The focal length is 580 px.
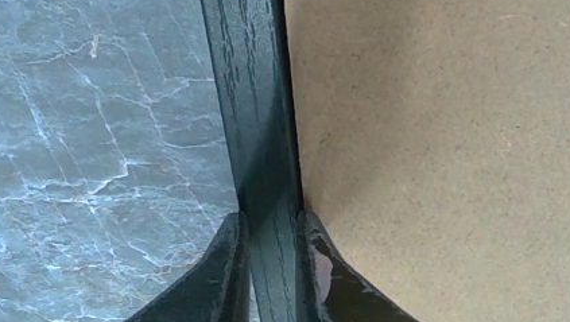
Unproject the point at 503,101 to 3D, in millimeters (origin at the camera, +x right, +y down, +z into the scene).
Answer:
(49, -13, 131)

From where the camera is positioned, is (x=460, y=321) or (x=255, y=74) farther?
(x=460, y=321)

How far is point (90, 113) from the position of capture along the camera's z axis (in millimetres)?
156

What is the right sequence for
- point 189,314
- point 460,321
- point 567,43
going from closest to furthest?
point 189,314
point 567,43
point 460,321

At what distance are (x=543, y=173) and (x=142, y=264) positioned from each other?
124 millimetres

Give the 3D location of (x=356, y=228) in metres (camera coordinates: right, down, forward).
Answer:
(0.019, 0.018, 0.160)

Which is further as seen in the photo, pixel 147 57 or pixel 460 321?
pixel 460 321

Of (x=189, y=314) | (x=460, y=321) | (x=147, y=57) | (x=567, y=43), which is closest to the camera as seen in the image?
(x=189, y=314)

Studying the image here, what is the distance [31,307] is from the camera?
0.217 metres

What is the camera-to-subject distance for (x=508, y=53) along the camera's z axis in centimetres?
12.4

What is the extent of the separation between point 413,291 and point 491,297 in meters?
0.022

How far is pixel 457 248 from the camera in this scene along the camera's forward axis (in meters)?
0.158

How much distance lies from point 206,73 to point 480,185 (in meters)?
0.073

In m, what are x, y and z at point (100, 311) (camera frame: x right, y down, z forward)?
(-0.067, 0.054, 0.210)

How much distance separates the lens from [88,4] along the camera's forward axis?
0.137 metres

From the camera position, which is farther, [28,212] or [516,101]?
[28,212]

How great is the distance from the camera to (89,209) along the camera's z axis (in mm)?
179

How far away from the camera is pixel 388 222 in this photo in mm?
157

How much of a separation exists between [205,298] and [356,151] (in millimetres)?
68

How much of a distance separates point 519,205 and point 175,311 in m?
0.098

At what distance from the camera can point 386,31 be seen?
126 mm

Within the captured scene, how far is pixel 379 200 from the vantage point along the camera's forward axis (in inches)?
6.03

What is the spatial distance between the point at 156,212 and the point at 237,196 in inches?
1.14
